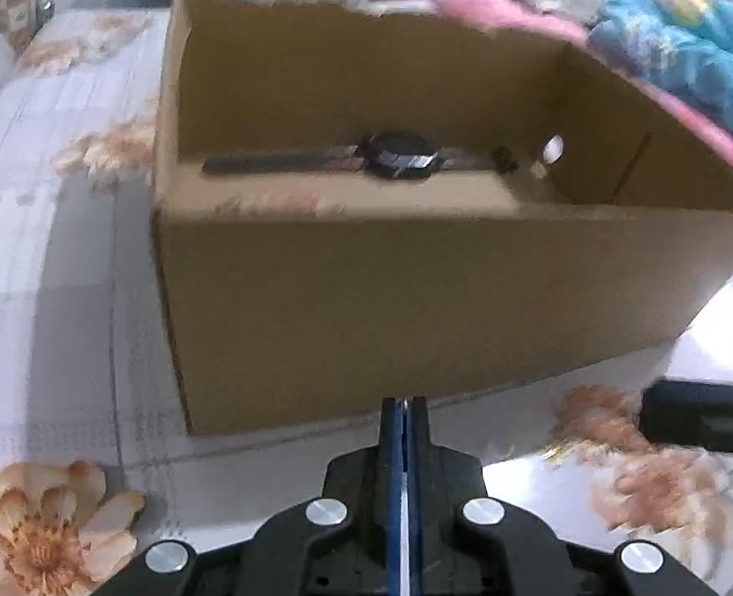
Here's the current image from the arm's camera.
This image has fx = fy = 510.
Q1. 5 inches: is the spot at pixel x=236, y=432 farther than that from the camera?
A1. yep

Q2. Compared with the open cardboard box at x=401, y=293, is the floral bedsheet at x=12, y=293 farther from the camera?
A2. yep

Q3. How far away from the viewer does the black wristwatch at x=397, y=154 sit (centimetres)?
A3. 34.4

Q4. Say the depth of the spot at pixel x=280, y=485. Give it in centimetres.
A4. 19.0

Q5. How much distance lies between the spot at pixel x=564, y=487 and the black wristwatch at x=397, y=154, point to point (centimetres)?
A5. 24.1

